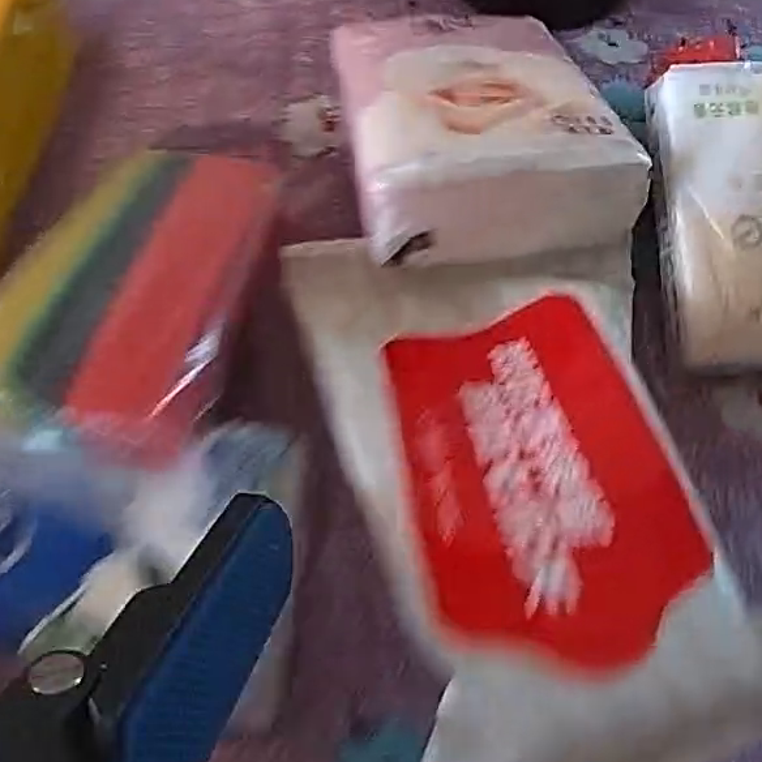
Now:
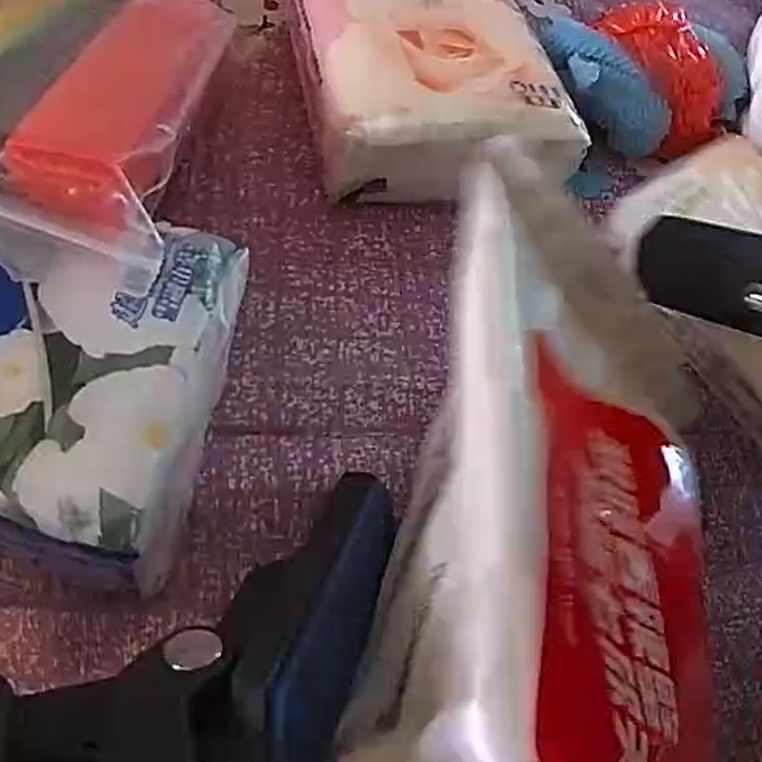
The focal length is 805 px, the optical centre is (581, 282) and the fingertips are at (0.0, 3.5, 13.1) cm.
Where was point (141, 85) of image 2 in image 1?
[183, 304]
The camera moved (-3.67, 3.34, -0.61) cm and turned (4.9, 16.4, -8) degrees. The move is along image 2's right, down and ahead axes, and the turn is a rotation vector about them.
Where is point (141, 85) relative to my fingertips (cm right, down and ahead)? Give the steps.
In image 1: (183, 304)
Lens distortion: large, but it mostly cancels out here
Without the rotation = (183, 304) rotated by (-4.9, -16.4, 8) degrees = (-168, 299)
Shift in x = -168 − 141 = -309 px
Pixels from centre = -168 − 581 = -749 px
Depth = (focal length × move right − pixels from centre × move ahead) / shift = (805 × (-3.67) − (-749) × (-0.61)) / (-309) = (-2954.35 − 456.89) / (-309) = -3411.24 / (-309) = 11.0 cm
Right of the camera ≈ -6.9 cm
Down from the camera ≈ -3.1 cm
From the fingertips = (right, down, depth) − fingertips = (-6.9, -3.1, 11.0) − (0.0, 3.5, 13.1) = (-6.9, -6.6, -2.1) cm
Between the fingers? no
